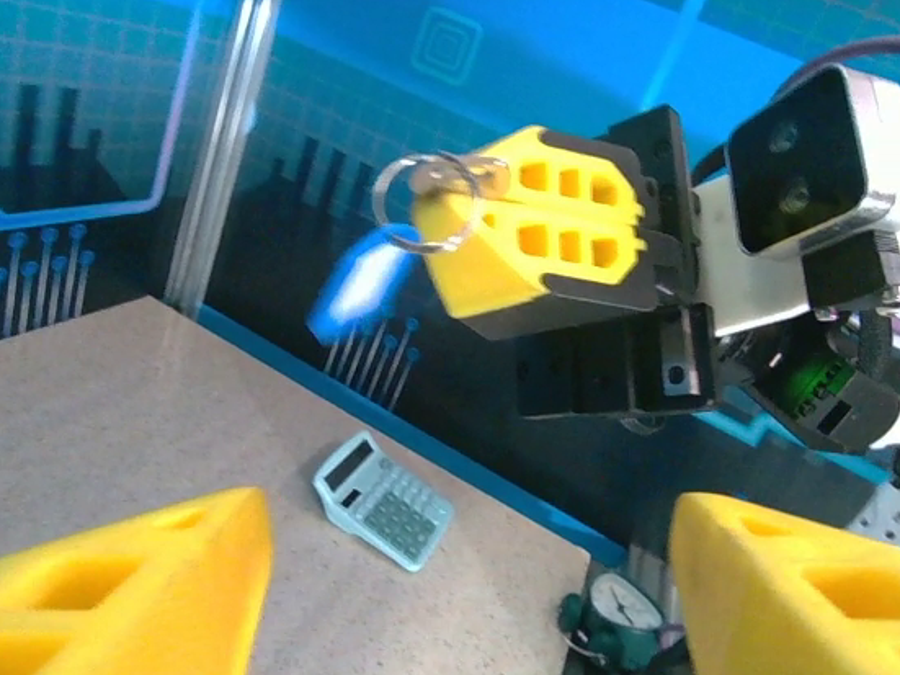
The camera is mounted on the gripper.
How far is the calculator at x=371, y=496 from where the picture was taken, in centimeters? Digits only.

68.1

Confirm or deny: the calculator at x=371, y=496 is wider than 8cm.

Yes.

